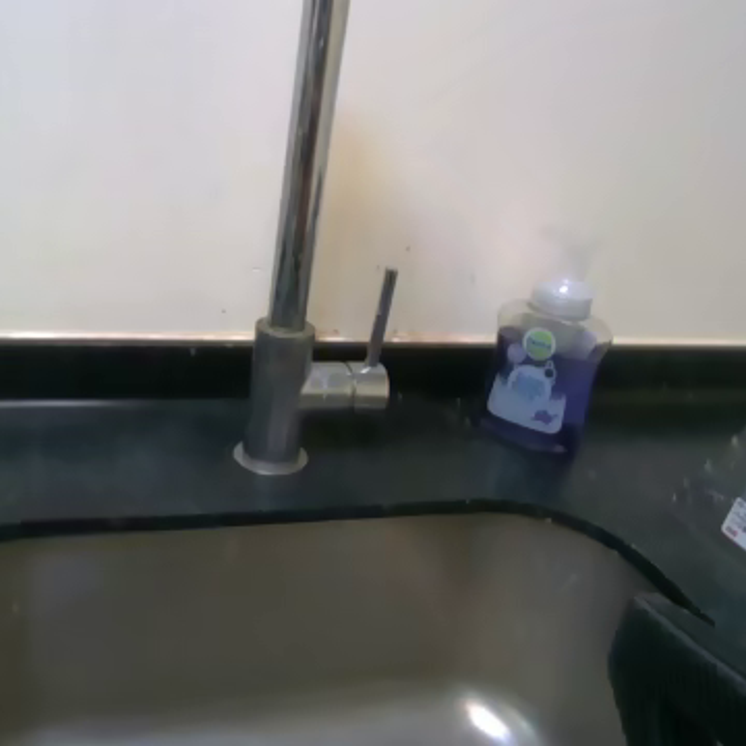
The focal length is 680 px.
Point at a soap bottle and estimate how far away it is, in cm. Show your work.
Pixel: (556, 340)
Edge pixels: (517, 442), (571, 278)
Size in the image = sqrt((571 - 517)^2 + (442 - 278)^2) = 173 px
Actual size ≈ 12.7 cm
Depth = focal length * actual size / size in the image = 680 * 12.7 / 173 = 49.9 cm
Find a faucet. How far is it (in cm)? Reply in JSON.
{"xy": [297, 386], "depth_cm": 41.7}
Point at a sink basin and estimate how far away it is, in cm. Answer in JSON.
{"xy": [384, 630], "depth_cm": 44.8}
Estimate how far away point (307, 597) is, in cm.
42.2
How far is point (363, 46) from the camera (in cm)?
45.7
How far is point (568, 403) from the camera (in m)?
0.50
